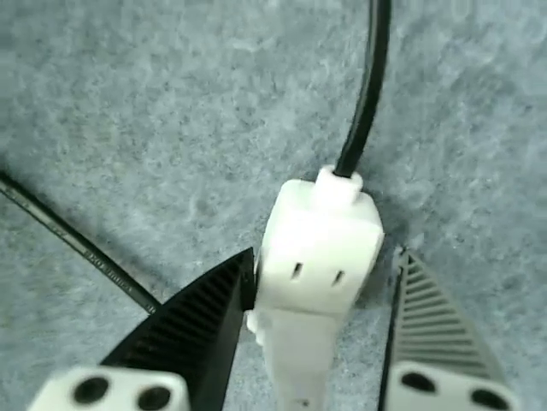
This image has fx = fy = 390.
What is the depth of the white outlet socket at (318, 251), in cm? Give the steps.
Actual span: about 4.0 cm
Edges: (303, 310), (339, 178)
Span in the image = sqrt((339 - 303)^2 + (310 - 178)^2) = 137 px
Distance = focal length * actual span / span in the image = 390 * 4.0 / 137 = 11.4 cm
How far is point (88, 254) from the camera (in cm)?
12.6
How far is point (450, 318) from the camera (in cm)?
9.0
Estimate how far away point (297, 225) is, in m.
0.102
